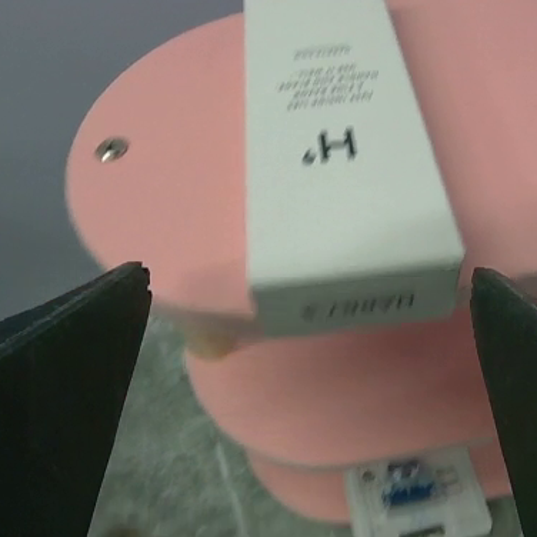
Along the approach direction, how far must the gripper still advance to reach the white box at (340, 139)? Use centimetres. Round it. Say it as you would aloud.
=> five centimetres
